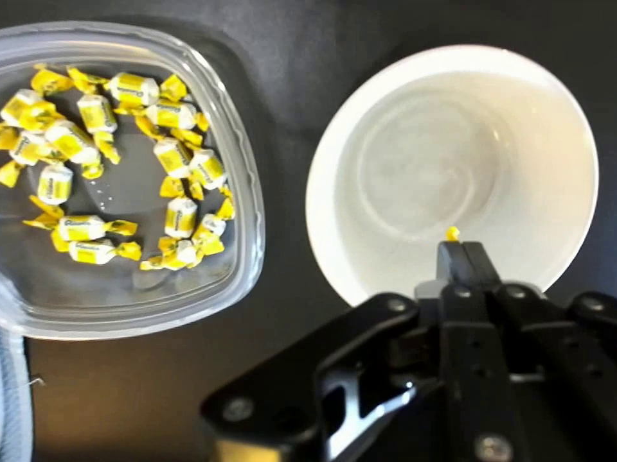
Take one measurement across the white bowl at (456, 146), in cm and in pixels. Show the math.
Physical size ≈ 15.4 cm
Opposite edges: (307, 184), (596, 159)
Size in the image = √((596 - 307)² + (184 - 159)²) = 290 px
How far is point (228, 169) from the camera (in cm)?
30.1
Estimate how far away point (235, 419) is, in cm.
8.3
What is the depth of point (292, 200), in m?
0.326
